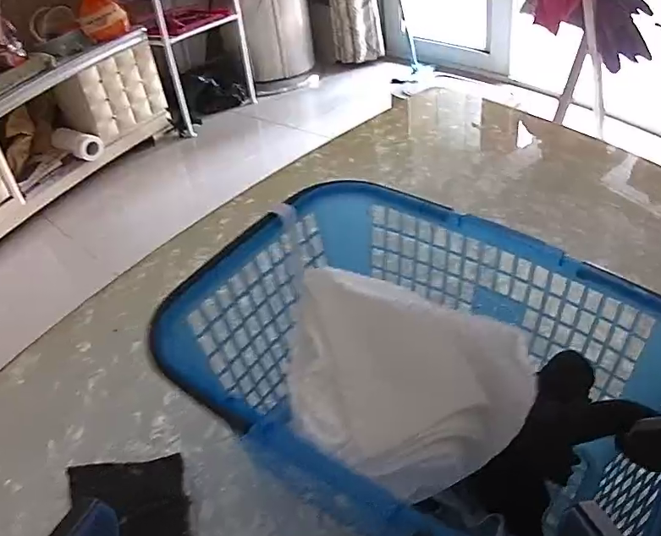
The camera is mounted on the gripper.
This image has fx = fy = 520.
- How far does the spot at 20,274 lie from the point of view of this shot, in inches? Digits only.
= 49.5
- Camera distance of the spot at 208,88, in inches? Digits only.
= 71.1
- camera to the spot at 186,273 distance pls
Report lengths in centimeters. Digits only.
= 49.6
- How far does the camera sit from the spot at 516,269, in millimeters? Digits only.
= 289
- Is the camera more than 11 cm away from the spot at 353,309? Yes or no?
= Yes.
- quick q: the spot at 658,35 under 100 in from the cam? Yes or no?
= Yes.
